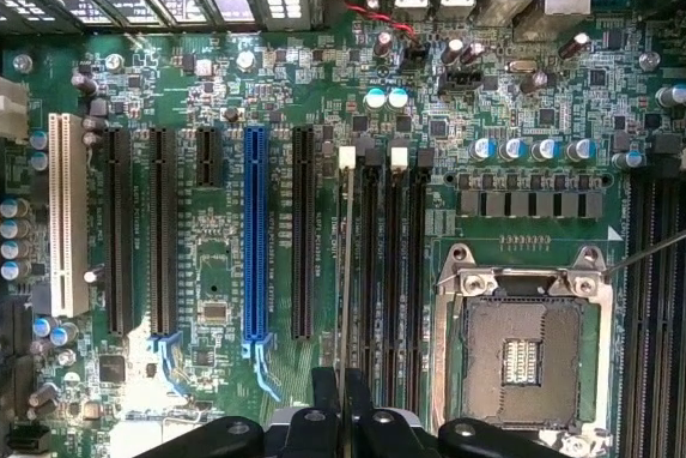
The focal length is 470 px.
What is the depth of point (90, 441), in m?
0.217
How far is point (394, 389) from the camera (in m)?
0.206
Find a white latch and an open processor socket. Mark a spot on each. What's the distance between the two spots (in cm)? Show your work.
White latch: pixel (347, 158), depth ~ 18.6 cm
Open processor socket: pixel (518, 355), depth ~ 20.4 cm
Gap in the image plane ~ 11.2 cm
Depth gap = 20.4 - 18.6 = 1.8 cm
Straight-line distance = sqrt(gap in the image plane**2 + depth gap**2) = sqrt(11.2**2 + 1.8**2) = 11.3 cm
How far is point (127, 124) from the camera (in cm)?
20.9
